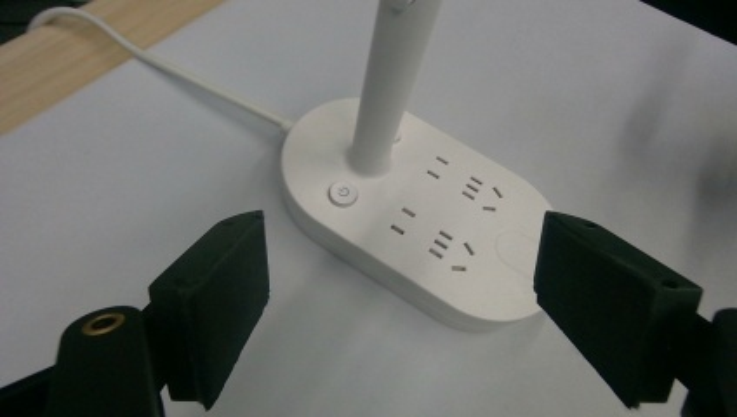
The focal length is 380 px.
- Quick one: depth of the wooden strip at 79,59 in centimeters?
- Approximately 29 cm.
- How far from the camera would you say the spot at 21,165 is in centimeters?
- It's roughly 22 cm from the lens.
- Which has more distance from the camera: the spot at 609,23 or the spot at 367,336?
- The spot at 609,23 lies farther out.
